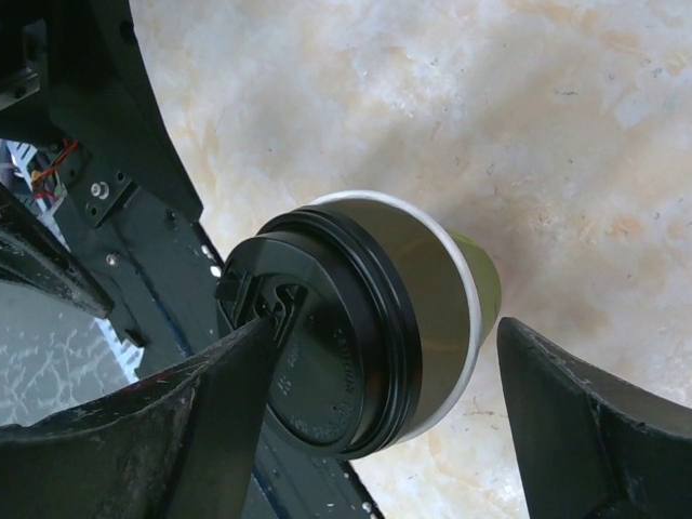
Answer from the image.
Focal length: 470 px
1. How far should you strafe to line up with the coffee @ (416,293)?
Right by 10 mm
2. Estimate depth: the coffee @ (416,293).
143 mm
